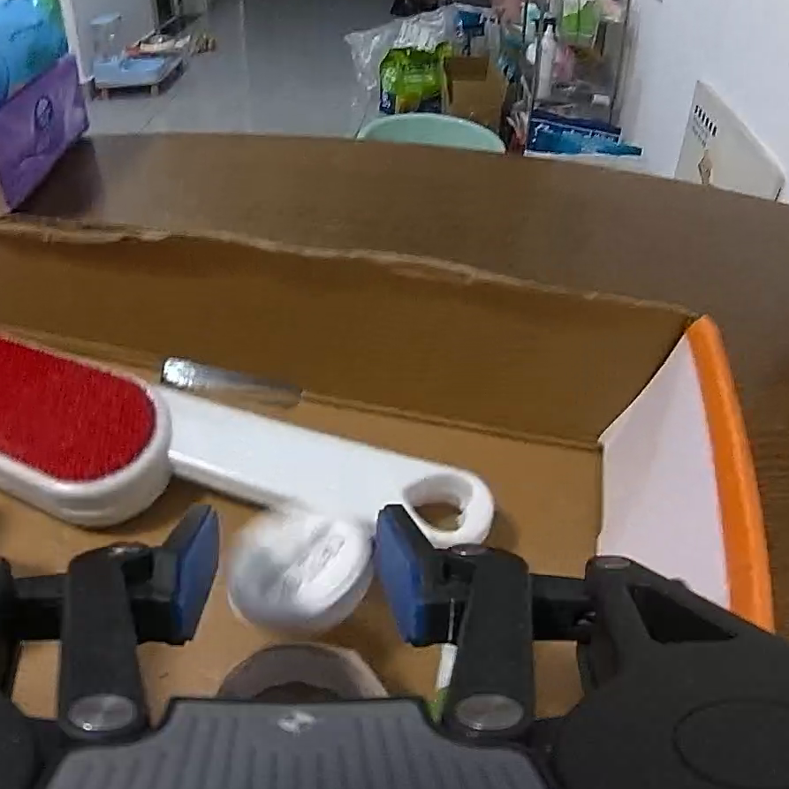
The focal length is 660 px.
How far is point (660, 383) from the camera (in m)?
0.188
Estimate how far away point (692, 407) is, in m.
0.164
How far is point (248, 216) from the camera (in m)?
0.356
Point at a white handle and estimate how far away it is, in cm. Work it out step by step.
Pixel: (254, 458)
Edges: (172, 435), (491, 523)
Size in pixels = √((491 − 172)² + (523 − 435)²) = 331 px
Actual size ≈ 10.4 cm
Distance = focal length × actual size ÷ size in pixels = 660 × 10.4 ÷ 331 = 20.7 cm
